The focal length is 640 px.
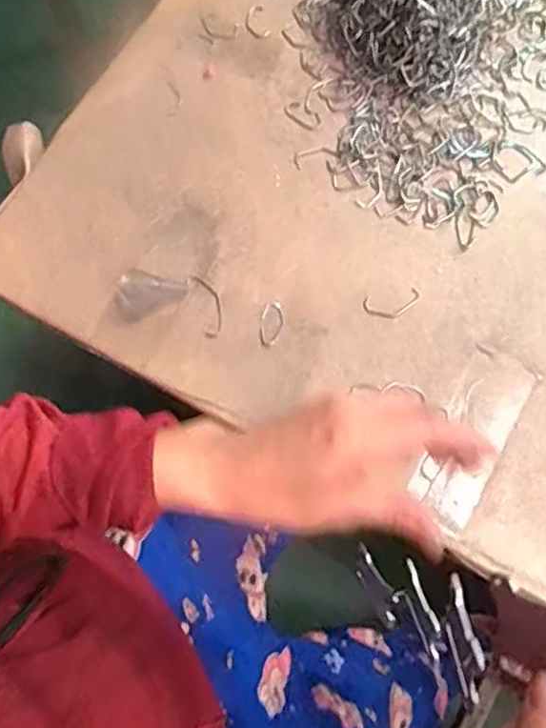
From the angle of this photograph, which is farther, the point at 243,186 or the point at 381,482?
the point at 243,186

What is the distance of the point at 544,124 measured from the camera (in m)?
0.49

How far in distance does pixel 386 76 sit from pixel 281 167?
0.380ft

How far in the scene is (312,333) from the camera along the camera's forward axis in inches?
18.41

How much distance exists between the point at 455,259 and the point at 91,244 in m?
0.28

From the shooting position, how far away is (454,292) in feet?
1.53

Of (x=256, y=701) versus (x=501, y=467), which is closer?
(x=501, y=467)

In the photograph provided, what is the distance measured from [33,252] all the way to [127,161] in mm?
101

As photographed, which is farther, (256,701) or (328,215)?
(256,701)

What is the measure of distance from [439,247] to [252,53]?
23.0 cm

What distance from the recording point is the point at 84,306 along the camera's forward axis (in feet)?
1.57

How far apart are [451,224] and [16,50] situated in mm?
1421

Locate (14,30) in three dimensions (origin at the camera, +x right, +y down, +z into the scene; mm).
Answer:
(-622, -813, 1476)

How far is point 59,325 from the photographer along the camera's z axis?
1.566 ft

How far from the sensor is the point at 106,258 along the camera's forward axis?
0.49 meters

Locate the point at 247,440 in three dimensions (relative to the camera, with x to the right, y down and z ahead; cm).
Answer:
(-1.2, 3.6, 34.4)

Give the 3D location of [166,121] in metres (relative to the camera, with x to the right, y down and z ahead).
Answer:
(-0.086, -0.201, 0.504)

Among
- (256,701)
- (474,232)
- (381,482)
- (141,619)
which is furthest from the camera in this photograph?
(256,701)

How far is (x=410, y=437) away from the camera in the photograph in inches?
12.78

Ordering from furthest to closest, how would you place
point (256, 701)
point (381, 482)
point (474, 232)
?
point (256, 701), point (474, 232), point (381, 482)

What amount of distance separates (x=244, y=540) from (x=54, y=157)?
13.91 inches

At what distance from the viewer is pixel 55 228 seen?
1.613 ft

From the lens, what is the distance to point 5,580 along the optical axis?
1.300 ft
